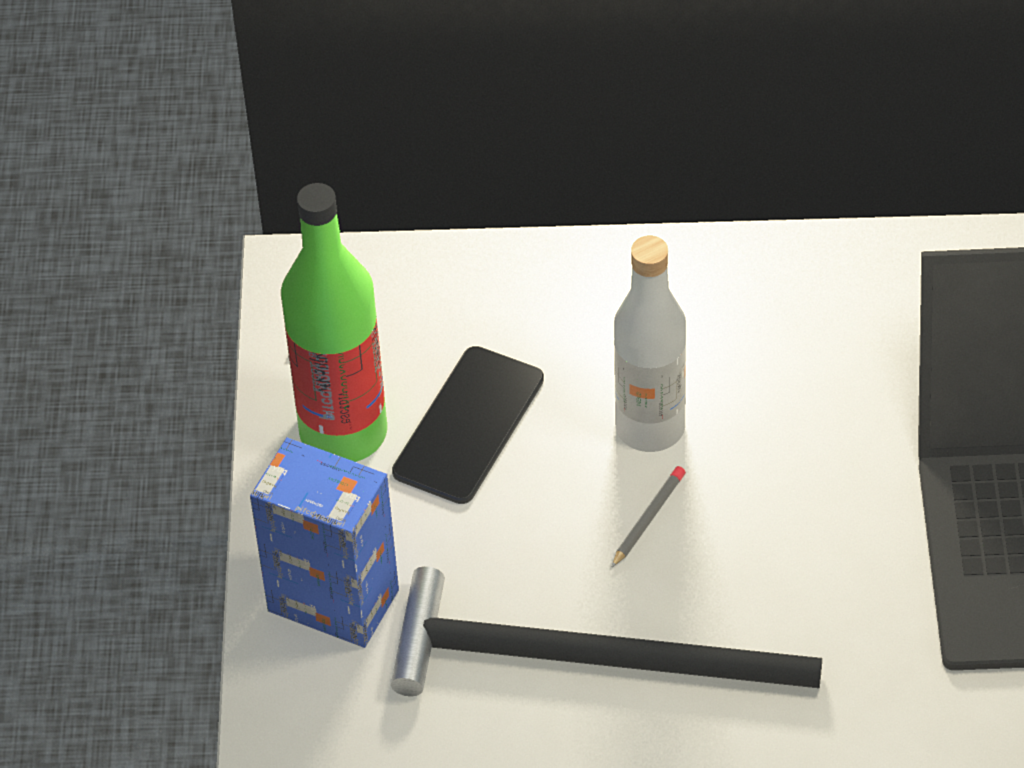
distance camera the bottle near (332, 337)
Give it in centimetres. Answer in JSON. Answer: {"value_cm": 288}
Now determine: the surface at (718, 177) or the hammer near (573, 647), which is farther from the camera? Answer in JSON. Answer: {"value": "surface at (718, 177)"}
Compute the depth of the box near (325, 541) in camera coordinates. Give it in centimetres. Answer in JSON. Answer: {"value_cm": 280}
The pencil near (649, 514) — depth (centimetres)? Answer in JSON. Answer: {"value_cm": 296}
